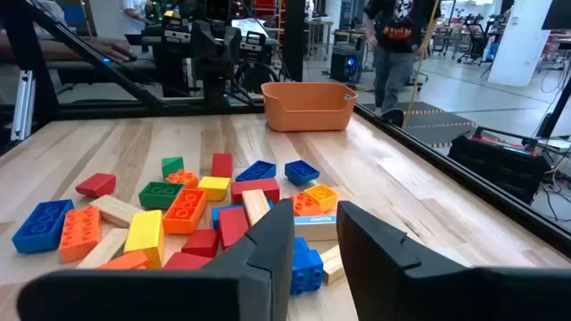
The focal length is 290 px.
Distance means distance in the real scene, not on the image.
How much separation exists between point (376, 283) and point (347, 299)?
216 millimetres

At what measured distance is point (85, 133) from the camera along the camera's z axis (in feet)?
1.896

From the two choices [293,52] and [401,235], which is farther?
[293,52]

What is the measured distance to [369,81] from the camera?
493.3cm

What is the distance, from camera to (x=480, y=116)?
358.2 cm

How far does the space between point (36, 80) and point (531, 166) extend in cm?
232.8

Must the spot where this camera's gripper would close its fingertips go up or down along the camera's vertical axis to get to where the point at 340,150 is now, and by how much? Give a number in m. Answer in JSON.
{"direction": "up", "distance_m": 0.043}

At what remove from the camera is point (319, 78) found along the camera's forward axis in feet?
16.559

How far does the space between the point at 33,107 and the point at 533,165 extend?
232.9cm

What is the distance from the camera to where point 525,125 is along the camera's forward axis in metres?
3.380

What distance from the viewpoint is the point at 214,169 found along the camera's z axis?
1.451 feet

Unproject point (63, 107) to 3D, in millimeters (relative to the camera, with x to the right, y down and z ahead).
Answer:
(-519, -128, 655)

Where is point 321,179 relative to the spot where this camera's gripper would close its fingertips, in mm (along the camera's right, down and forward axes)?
(39, 8, 346)

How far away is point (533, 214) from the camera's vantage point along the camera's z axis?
36.7cm

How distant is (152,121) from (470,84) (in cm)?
566.3

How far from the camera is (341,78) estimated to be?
16.683 ft

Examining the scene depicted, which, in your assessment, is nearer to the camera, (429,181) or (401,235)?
(401,235)

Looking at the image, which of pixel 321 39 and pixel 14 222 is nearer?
pixel 14 222

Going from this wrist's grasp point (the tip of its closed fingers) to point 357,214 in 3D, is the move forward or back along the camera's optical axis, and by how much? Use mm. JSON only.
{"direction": "back", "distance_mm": 18}

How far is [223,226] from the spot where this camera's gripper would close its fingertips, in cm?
21.3

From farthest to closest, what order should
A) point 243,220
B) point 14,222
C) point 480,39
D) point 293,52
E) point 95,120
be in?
point 480,39 > point 293,52 > point 95,120 > point 14,222 > point 243,220

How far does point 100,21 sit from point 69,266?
4944mm

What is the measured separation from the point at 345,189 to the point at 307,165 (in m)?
0.069

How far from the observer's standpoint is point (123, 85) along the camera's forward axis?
2.103ft

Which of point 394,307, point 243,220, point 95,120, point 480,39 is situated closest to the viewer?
point 394,307

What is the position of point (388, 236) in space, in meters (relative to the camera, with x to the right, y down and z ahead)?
(0.025, 0.019, 0.075)

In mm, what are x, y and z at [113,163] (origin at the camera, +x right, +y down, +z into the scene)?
(-289, 1, 471)
